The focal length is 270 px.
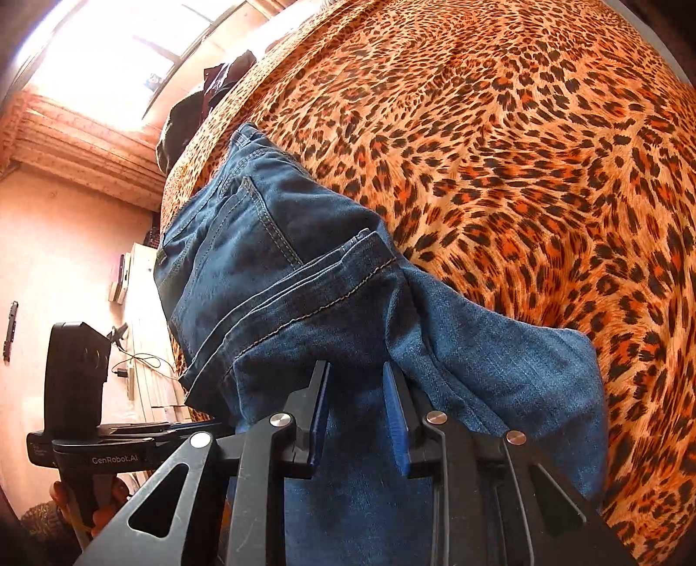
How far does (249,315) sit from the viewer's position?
0.122m

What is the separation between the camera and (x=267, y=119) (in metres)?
0.255

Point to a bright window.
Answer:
(109, 57)

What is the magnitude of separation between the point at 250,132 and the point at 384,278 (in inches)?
8.63

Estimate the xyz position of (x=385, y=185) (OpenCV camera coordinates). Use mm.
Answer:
(20, -71, 158)

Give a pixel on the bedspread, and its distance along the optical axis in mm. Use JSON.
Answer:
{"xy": [522, 174], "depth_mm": 114}

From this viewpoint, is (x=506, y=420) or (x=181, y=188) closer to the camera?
(x=506, y=420)

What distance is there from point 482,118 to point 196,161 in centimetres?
44.7

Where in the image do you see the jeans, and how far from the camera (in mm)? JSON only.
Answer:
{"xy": [261, 261], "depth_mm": 142}

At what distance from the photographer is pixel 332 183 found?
182 mm

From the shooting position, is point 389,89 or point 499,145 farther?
point 389,89

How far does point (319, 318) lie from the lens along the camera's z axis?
0.115 metres

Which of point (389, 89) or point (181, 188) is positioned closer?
point (389, 89)

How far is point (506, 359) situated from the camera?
0.297ft

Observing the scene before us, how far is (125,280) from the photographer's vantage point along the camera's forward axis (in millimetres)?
1412

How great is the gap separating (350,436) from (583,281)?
13.2cm

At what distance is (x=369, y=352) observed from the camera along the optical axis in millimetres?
113

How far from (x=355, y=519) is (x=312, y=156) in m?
0.250

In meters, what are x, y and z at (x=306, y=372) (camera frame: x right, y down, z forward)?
(-0.022, 0.035, 0.118)

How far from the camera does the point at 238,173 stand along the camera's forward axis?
0.590 ft
